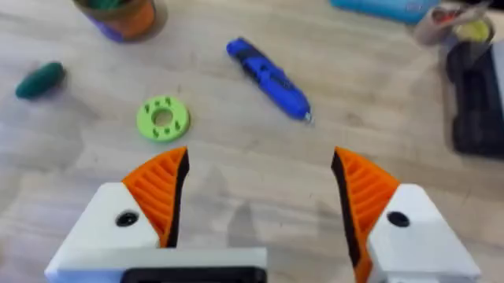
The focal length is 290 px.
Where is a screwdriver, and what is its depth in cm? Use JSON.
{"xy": [268, 79], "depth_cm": 52.6}
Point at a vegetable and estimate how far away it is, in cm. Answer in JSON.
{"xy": [39, 80], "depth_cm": 51.4}
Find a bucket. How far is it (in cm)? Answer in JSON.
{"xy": [119, 16], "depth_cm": 50.3}
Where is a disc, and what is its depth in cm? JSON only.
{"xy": [164, 118], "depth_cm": 52.8}
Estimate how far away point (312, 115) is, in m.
0.55
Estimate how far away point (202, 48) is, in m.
0.59
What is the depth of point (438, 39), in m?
0.60
